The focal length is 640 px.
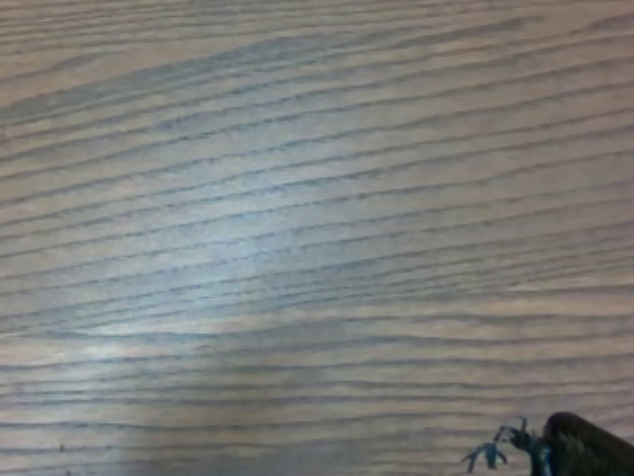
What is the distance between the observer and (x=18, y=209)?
251 mm

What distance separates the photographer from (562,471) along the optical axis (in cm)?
9.6

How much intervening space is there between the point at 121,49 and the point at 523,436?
23.2cm

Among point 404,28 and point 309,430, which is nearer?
point 309,430

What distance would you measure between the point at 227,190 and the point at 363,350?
8.6 centimetres

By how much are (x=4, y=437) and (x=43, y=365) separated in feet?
0.10

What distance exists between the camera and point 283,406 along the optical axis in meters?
0.26

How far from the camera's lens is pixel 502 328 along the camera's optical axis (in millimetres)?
272

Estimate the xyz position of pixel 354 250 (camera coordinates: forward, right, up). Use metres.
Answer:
(0.269, 0.014, -0.005)

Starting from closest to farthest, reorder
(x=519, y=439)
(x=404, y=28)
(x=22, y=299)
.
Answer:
(x=22, y=299) < (x=519, y=439) < (x=404, y=28)

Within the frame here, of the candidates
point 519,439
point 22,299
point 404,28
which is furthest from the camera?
point 404,28

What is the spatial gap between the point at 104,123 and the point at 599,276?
21.9 centimetres

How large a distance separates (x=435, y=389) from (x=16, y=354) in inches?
6.66

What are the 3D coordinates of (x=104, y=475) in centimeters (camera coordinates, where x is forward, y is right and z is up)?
(24.1, -8.3, -9.2)

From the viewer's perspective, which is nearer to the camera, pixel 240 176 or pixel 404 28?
pixel 240 176

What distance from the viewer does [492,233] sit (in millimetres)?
278

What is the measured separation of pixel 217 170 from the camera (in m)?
0.27

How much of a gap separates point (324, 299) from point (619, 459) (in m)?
0.18

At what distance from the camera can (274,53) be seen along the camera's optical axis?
10.91 inches

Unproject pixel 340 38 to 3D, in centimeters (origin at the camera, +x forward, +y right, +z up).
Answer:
(28.2, 1.0, 8.9)

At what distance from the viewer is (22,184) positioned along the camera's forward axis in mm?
253

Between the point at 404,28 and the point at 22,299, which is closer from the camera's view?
the point at 22,299

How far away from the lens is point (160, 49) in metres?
0.27
